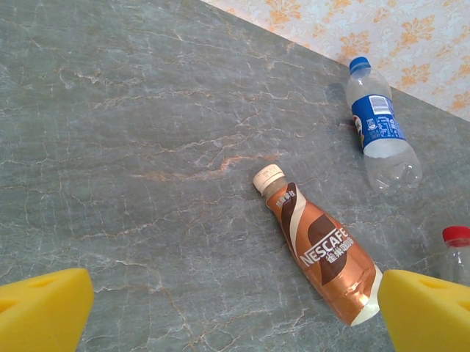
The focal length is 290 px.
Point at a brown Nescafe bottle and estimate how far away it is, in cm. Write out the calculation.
Location: (323, 253)
Endpoints: (258, 171), (376, 313)
Apparent size = √((376 - 258)² + (313 - 171)²) = 185 px
Actual size ≈ 16.2 cm
Distance = focal length · actual size / apparent size = 290 · 16.2 / 185 = 25.4 cm
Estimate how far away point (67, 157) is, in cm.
25.2
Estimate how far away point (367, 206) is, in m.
0.378
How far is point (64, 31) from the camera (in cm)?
31.0
